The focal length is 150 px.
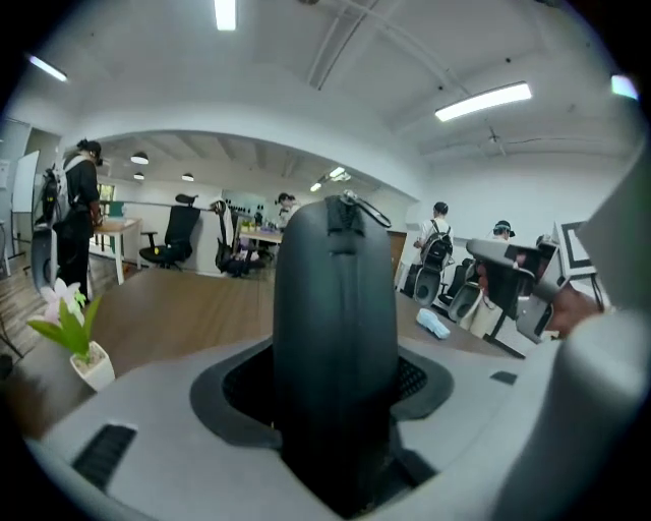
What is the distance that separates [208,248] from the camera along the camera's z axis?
6.030 ft

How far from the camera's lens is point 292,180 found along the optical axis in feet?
16.121

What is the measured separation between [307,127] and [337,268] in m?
2.725

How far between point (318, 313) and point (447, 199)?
12.098ft

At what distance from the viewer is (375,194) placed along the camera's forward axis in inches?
183.20

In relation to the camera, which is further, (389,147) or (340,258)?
(389,147)

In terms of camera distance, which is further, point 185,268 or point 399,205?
point 399,205

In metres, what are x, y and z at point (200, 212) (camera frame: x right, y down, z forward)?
(-1.584, -0.602, 1.630)

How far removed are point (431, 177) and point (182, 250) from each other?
15.275ft

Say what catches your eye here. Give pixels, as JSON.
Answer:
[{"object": "glasses case", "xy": [336, 336]}]

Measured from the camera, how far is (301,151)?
202.4cm

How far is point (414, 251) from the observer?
3219mm

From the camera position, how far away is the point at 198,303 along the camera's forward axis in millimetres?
333

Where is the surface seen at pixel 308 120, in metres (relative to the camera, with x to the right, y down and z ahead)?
(-0.228, -2.122, 1.878)

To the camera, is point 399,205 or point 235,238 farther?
point 399,205

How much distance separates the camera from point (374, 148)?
7.618 ft

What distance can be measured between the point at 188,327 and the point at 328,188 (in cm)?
576.3

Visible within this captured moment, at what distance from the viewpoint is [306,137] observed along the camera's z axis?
195.4 centimetres
